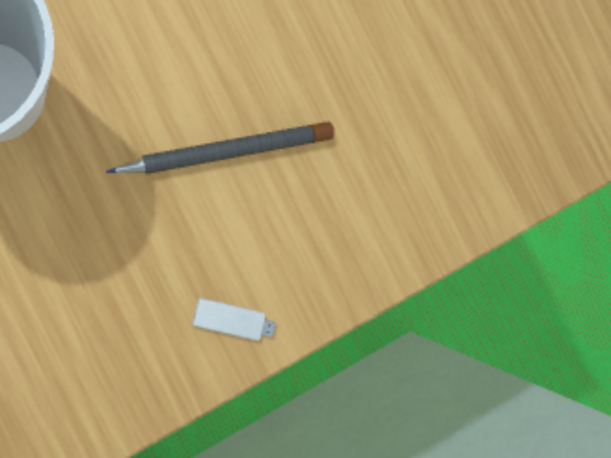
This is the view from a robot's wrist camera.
Q1. Pixel 580,67 and the plug at 231,319: distance? [m]
A1. The vector from pixel 580,67 to the plug at 231,319 has a length of 0.251 m.

Q2. Report the point-to-point distance between the pen at 228,149 and pixel 323,371. [m]
A2. The 3D distance between the pen at 228,149 and pixel 323,371 comes to 0.842 m.

Q3. Distance from camera: which is greater, pixel 269,440 or the pen at 228,149?
A3. Looking at pixel 269,440 and the pen at 228,149, the one further back is pixel 269,440.

Q4. Estimate the camera's range to the plug at 231,319. [m]
A4. The range from the camera to the plug at 231,319 is 0.339 m.

Q5. depth from camera for pixel 395,257
[m]
A5. Pixel 395,257 sits 0.372 m from the camera.

Q6. Looking at this photo, is pixel 282,19 farther from the camera than pixel 576,315? True or false?
A6. False

Q7. Could you work out the distance between pixel 395,257 and pixel 269,440? [m]
A7. The 3D distance between pixel 395,257 and pixel 269,440 comes to 0.713 m.

Q8. What's the range from the camera to pixel 580,67? [m]
A8. In this image, the depth of pixel 580,67 is roughly 0.403 m.

